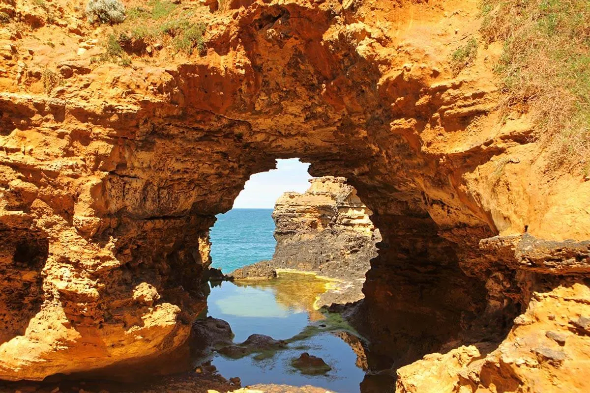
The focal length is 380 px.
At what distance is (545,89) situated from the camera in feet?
17.5

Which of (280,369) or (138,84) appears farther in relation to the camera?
(280,369)

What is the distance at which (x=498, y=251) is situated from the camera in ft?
17.0

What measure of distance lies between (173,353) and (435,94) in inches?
381

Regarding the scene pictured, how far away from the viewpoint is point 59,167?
7707mm

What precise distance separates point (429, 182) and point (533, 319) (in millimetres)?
3613

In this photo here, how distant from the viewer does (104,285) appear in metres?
8.05

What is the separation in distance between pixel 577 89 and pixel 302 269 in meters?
25.6

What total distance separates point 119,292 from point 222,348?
591 centimetres

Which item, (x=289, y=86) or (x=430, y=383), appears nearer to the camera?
(x=430, y=383)

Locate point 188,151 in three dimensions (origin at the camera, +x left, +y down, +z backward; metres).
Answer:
(2.85, -1.22, -10.25)

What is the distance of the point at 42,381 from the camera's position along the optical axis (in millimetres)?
8625

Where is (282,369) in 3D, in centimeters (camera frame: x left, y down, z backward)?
(37, 534, -1178)

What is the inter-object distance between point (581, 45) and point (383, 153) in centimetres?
415

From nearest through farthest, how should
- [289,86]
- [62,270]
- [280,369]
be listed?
[62,270] < [289,86] < [280,369]

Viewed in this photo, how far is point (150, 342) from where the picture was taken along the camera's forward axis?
8.84m

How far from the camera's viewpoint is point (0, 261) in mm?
7953

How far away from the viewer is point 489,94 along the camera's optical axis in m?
5.79

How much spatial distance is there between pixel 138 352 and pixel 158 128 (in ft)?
17.3

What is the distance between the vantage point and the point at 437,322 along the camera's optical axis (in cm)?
1233

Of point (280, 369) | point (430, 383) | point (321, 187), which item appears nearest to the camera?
point (430, 383)

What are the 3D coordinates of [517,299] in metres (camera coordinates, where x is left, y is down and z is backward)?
(-3.38, 1.56, -5.80)
